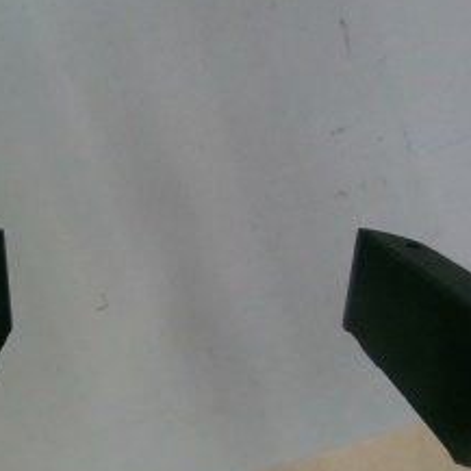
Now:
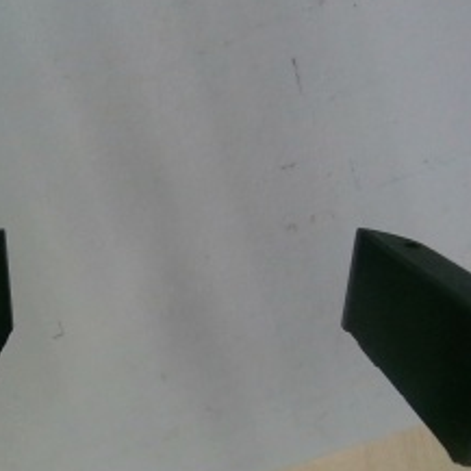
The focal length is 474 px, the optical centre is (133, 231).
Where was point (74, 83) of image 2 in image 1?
[118, 48]
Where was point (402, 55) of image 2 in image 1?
[458, 12]
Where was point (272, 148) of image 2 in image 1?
[320, 112]
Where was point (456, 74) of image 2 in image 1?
out of view
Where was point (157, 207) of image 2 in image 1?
[202, 174]
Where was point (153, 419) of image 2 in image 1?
[197, 393]
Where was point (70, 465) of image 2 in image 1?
[113, 439]
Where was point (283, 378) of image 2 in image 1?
[331, 351]
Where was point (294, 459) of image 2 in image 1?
[342, 435]
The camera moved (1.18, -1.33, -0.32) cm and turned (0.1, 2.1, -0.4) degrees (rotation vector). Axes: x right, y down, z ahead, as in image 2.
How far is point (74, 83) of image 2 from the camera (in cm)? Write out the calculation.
Match in image 1: (118, 48)
Lens distortion: small
Without the rotation = (118, 48) rotated by (-0.1, -2.1, 0.4) degrees = (102, 48)
Disparity in y = 48 − 83 = -35 px
Pixels from centre = 48 − 231 = -183 px
Depth = (focal length × move down − pixels from centre × move ahead) ÷ disparity = (474 × (-1.33) − (-183) × (-0.32)) ÷ (-35) = (-630.42 − 58.56) ÷ (-35) = -688.98 ÷ (-35) = 19.7 cm
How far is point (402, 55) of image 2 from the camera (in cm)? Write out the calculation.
Match in image 1: (458, 12)
Lens distortion: small
Without the rotation = (458, 12) rotated by (-0.1, -2.1, 0.4) degrees = (434, 20)
Disparity in y = 20 − 55 = -35 px
Pixels from centre = 20 − 231 = -211 px
Depth = (focal length × move down − pixels from centre × move ahead) ÷ disparity = (474 × (-1.33) − (-211) × (-0.32)) ÷ (-35) = (-630.42 − 67.52) ÷ (-35) = -697.94 ÷ (-35) = 19.9 cm
